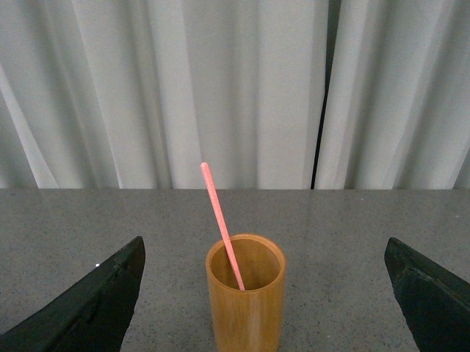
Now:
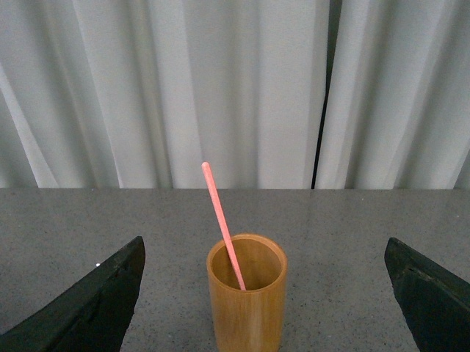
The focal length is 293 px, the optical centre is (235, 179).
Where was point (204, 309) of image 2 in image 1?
[203, 309]
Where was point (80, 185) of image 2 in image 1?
[80, 185]
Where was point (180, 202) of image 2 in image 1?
[179, 202]
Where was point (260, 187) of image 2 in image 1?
[259, 187]
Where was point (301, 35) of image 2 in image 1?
[300, 35]
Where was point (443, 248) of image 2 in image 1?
[442, 248]
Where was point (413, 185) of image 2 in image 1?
[413, 186]
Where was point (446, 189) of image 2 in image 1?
[446, 189]
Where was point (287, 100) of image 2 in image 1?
[286, 101]
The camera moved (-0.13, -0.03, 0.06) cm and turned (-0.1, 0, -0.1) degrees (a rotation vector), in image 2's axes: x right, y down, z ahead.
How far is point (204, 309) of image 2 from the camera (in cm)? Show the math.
Same point in image 1: (203, 309)
Lens distortion: small
With the camera's turn undone = (203, 309) rotated by (0.1, 0, 0.1) degrees = (203, 308)
Shift in x = 203 - 204 = -1 px, too small to triangulate
Depth by eye: about 39.6 cm
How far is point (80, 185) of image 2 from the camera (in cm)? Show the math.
Same point in image 1: (80, 185)
Lens distortion: small
With the camera's turn undone = (80, 185) rotated by (0.1, 0, 0.1) degrees = (80, 184)
Shift in y = 184 - 185 = -1 px, too small to triangulate
Depth by eye: about 69.7 cm
